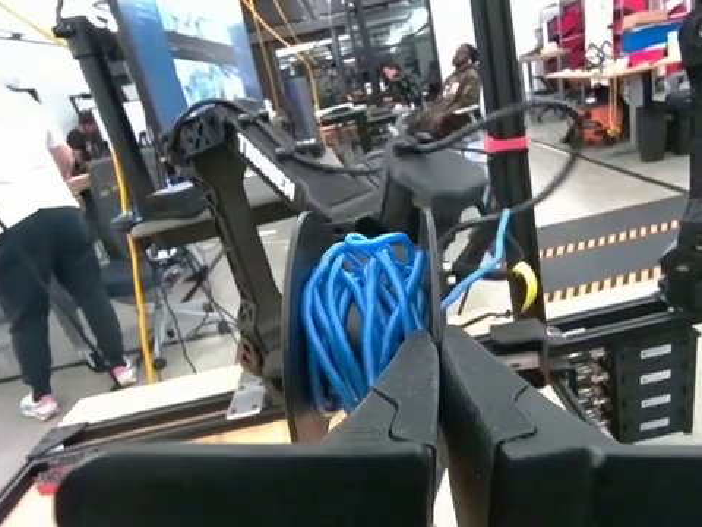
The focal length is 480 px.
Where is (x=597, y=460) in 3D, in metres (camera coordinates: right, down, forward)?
(0.020, 0.016, 0.036)

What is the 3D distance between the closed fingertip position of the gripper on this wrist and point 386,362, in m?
0.01

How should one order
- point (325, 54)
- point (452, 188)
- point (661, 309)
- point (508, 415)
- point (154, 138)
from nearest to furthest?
point (508, 415), point (452, 188), point (661, 309), point (154, 138), point (325, 54)

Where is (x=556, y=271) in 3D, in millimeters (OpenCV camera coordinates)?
(1121, 44, 2489)

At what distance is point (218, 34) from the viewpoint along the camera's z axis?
1196mm

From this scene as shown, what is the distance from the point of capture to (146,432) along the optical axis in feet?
2.35

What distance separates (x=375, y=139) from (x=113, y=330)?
2.30 metres

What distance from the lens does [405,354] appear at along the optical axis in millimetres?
85

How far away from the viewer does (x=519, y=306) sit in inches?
24.56

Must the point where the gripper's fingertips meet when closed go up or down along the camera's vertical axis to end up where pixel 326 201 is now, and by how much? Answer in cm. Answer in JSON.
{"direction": "up", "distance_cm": 7.3}

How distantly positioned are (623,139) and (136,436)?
4932 mm

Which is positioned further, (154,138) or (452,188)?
(154,138)

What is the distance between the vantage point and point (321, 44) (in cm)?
476.8

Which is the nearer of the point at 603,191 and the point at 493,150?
the point at 493,150

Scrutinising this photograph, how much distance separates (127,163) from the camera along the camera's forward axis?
98.7 centimetres

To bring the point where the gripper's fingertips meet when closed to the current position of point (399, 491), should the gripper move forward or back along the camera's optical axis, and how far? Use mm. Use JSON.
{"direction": "back", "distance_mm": 74}

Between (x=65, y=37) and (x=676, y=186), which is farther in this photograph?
(x=676, y=186)

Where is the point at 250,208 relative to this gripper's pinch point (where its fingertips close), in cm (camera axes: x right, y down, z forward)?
(-14.0, -8.6, 48.2)

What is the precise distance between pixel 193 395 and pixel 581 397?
2.013 ft

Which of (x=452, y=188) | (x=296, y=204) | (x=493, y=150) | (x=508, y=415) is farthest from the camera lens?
(x=493, y=150)

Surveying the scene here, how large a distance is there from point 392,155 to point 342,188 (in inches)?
3.64

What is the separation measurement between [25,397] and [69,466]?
2434mm

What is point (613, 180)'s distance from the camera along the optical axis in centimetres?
367.6

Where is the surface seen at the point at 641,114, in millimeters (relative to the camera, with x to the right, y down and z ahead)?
(2437, -1249, 3756)

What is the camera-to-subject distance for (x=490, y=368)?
78 millimetres

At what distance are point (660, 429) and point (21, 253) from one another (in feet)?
7.75

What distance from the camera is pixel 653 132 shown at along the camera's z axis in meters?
3.73
